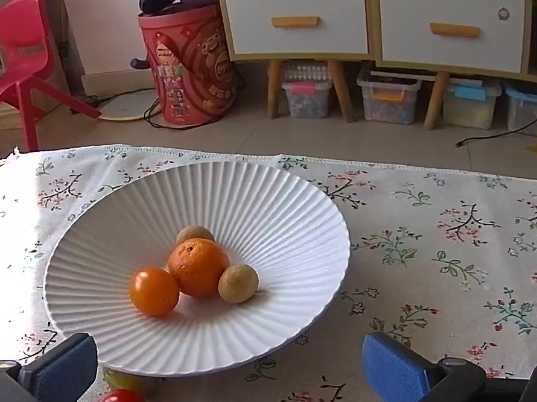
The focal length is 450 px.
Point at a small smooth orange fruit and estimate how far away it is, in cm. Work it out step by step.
Position in the image: (197, 262)
Opposite edges: (184, 293), (208, 240)
Apparent size = sqrt((208 - 184)**2 + (293 - 240)**2) = 58 px
Physical size ~ 3.9 cm
Depth = focal length * physical size / apparent size = 450 * 3.9 / 58 = 30.3 cm
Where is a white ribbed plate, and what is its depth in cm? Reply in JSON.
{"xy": [274, 222], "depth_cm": 34.0}
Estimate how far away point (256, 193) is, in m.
0.360
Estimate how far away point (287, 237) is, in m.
0.325
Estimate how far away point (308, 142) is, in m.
1.148
